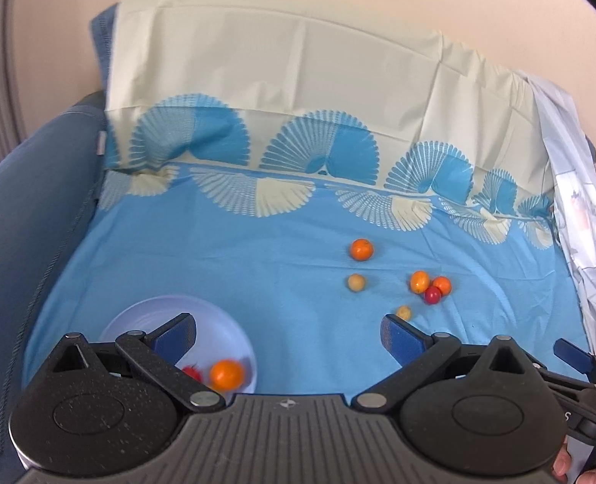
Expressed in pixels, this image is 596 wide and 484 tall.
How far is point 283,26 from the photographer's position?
429 mm

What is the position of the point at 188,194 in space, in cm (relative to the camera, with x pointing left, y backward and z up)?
(20.7, -50.6, 9.1)

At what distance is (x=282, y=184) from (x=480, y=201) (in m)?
0.562

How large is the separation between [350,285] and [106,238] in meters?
0.403

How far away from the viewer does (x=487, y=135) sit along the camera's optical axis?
594mm

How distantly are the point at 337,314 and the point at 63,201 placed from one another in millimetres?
469

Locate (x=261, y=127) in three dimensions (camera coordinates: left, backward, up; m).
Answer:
(0.072, -0.531, 0.229)

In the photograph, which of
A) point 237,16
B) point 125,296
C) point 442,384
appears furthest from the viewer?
point 237,16

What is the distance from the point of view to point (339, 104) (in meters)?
0.535

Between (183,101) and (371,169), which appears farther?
(371,169)

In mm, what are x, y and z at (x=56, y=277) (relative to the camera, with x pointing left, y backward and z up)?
(360, -309, -51)

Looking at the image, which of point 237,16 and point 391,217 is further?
point 391,217

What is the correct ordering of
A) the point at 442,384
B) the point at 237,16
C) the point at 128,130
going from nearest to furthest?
the point at 442,384
the point at 237,16
the point at 128,130

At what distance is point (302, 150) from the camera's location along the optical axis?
57.7 centimetres

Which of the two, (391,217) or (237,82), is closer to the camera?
(237,82)

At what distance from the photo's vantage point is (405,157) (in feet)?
2.036

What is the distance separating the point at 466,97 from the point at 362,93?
28.1 centimetres

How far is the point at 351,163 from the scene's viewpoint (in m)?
0.613

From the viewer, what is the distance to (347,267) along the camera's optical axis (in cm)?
46.4

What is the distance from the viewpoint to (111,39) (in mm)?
382

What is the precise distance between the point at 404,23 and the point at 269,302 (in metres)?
0.622

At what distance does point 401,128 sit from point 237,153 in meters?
0.370

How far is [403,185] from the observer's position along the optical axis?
65.3 cm
